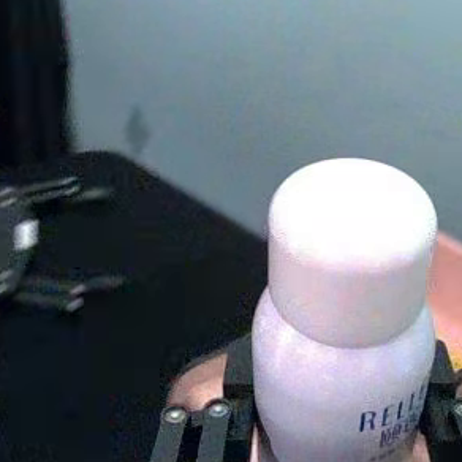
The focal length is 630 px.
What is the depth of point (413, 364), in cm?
12.7
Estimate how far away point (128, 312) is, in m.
0.55
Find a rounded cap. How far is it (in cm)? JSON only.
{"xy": [352, 222], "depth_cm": 11.3}
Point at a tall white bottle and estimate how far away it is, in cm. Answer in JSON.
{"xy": [340, 328], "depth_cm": 11.7}
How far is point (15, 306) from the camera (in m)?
0.36
